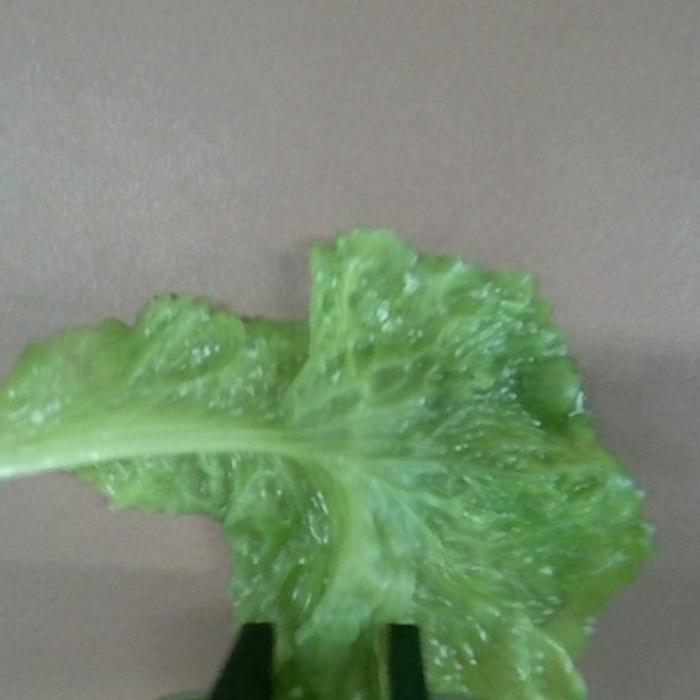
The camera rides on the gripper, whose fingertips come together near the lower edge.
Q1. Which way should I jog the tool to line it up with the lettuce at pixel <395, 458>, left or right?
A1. Right

